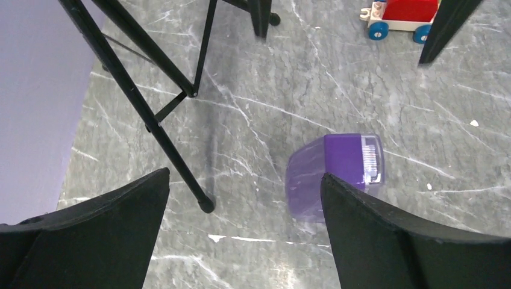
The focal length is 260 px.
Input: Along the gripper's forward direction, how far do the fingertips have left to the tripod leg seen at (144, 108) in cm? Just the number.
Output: 11.1
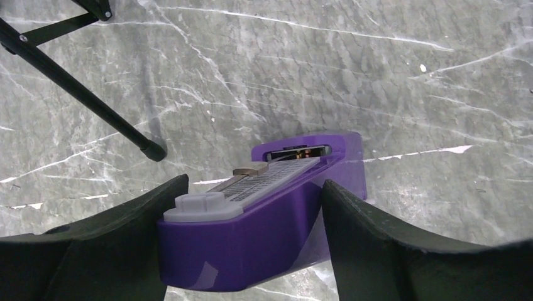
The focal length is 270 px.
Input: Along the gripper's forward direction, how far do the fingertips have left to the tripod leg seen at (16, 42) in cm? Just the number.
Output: 9.8
